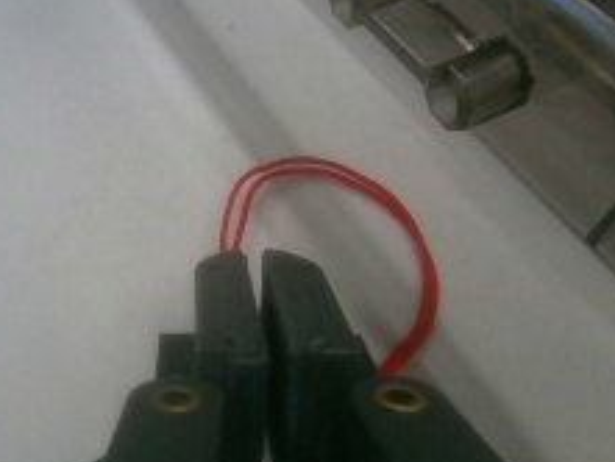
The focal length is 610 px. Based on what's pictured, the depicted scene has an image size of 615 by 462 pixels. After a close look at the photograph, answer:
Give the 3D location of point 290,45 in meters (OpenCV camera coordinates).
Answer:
(-0.005, -0.050, 0.168)

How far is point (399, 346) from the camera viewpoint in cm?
12.3

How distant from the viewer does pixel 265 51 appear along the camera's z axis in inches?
6.54

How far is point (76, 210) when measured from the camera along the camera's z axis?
5.28 inches

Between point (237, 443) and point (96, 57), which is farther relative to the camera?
point (96, 57)

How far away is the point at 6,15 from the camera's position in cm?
16.8

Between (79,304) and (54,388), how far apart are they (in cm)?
1.9

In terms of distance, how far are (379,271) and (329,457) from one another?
0.063 m

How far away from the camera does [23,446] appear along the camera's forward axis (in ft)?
0.345

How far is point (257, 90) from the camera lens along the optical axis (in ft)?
0.520

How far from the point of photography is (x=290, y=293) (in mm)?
84

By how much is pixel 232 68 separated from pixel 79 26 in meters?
0.048

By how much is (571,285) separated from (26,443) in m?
0.114

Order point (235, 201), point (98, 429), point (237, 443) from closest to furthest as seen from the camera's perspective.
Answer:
point (237, 443) < point (98, 429) < point (235, 201)

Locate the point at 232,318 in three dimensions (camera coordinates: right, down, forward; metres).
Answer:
(-0.010, 0.012, 0.079)

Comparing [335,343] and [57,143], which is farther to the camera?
[57,143]

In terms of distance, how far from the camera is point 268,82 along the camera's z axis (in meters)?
0.160
